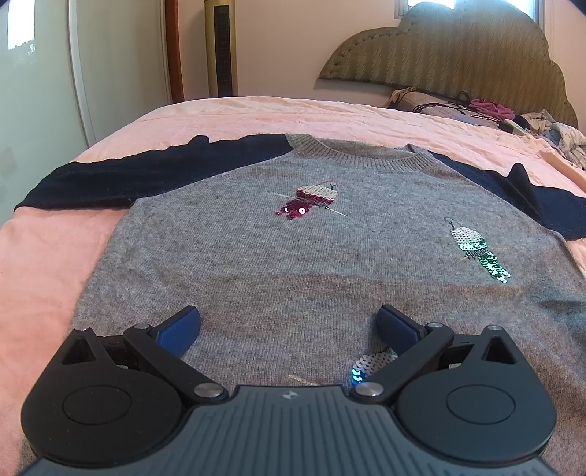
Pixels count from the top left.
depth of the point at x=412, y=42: 0.986 m
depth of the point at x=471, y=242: 0.191 m
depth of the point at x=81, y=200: 0.225 m
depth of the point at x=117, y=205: 0.224 m
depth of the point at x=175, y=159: 0.279 m
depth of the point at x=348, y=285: 0.158 m
